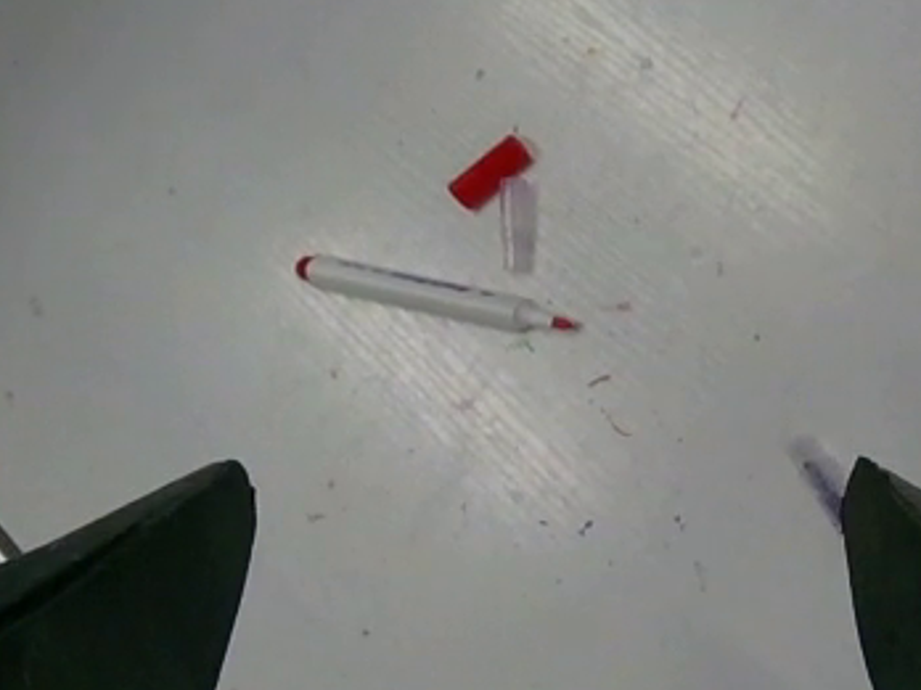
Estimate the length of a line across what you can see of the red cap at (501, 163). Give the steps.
Physical size ≈ 3.3 cm
Endpoints: (457, 202), (526, 143)
Size in the image = √((526 - 457)² + (202 - 143)²) = 91 px
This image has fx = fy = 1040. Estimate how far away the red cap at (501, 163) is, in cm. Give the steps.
Distance from the camera = focal length × physical size / size in the image = 1040 × 3.3 / 91 = 37.7 cm
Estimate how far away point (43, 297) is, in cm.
44.6
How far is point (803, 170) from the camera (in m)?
0.35
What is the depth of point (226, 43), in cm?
42.2
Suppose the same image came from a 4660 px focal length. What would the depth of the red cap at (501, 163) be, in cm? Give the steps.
Distance from the camera = focal length × physical size / size in the image = 4660 × 3.3 / 91 = 169.0 cm
